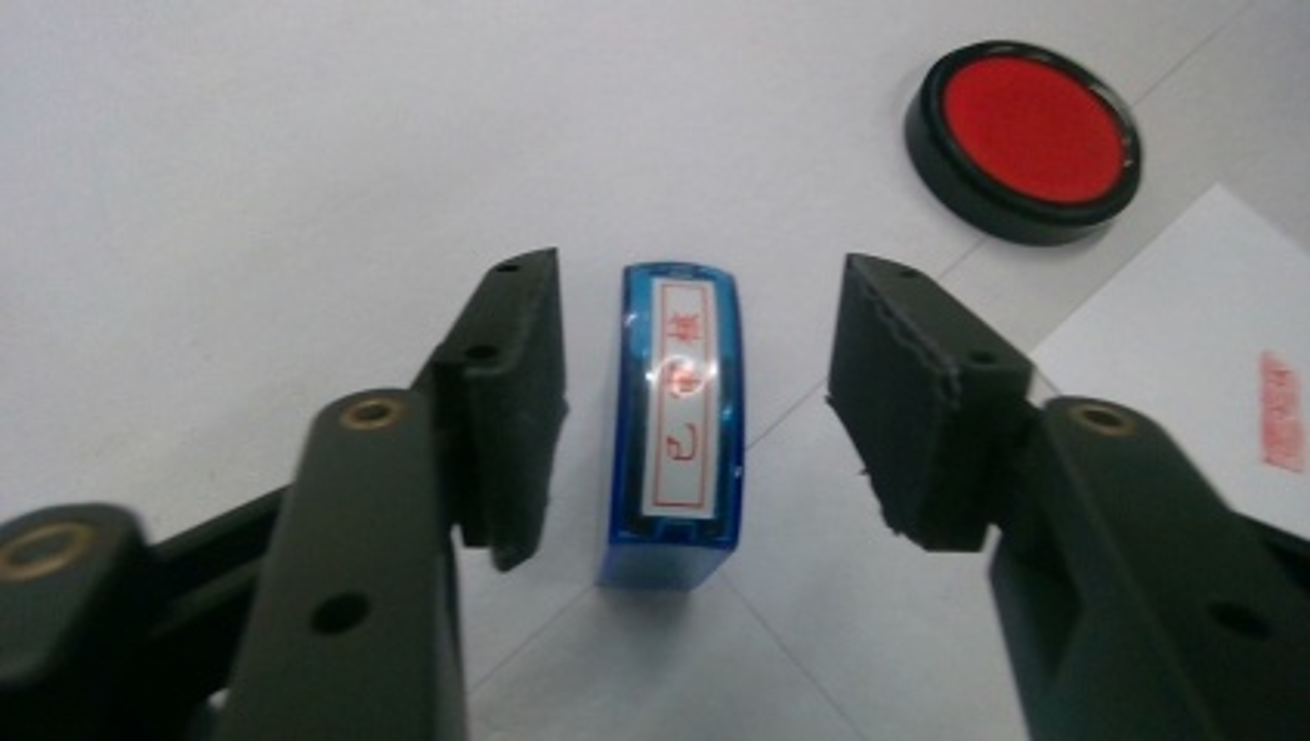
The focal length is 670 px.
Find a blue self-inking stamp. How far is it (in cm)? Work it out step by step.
Position in the image: (681, 452)
Endpoints: (619, 422), (742, 432)
Size in pixels = √((742 − 619)² + (432 − 422)²) = 123 px
Real size ≈ 1.8 cm
Distance from the camera = focal length × real size ÷ size in pixels = 670 × 1.8 ÷ 123 = 9.8 cm
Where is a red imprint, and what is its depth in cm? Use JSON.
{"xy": [1280, 384], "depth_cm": 18.3}
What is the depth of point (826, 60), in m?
0.212
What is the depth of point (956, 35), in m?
0.225
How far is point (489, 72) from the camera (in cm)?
19.3
